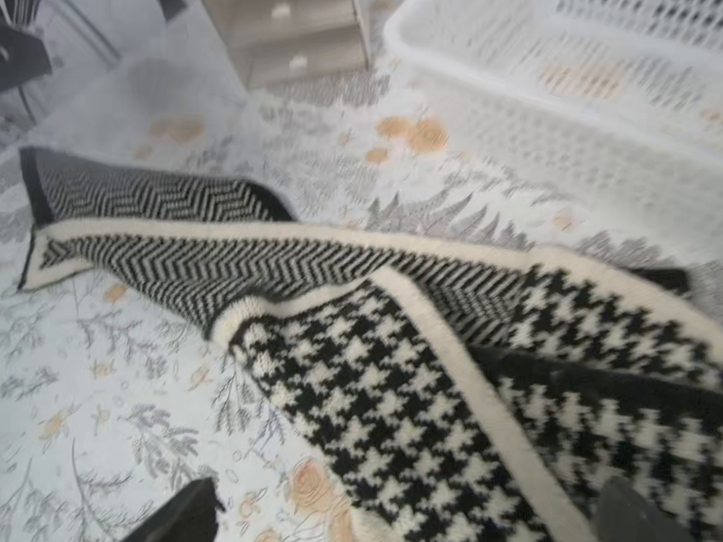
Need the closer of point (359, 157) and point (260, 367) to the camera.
point (260, 367)
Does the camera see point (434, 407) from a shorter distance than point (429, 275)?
yes
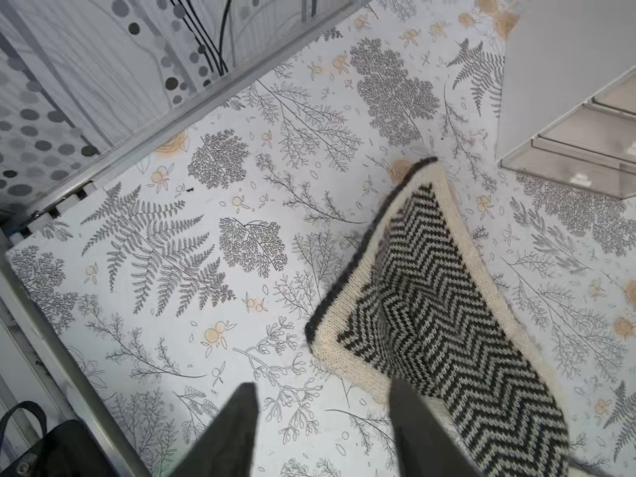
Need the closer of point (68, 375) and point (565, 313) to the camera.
point (68, 375)
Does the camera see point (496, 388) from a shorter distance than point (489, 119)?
yes
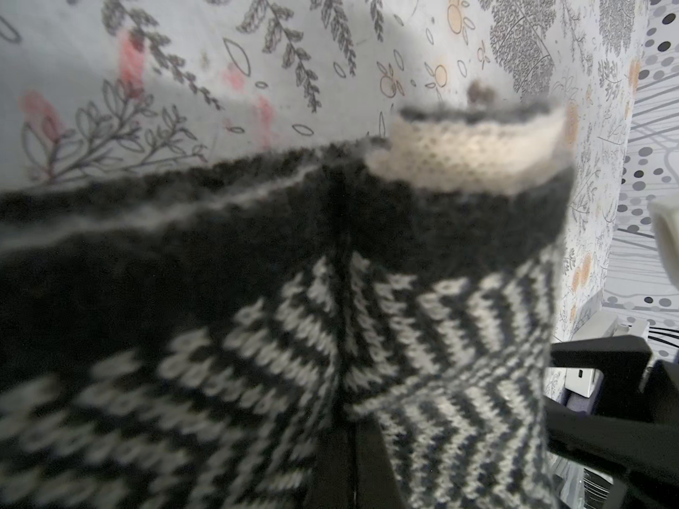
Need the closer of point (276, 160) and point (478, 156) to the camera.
point (478, 156)
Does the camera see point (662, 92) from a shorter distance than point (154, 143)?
no
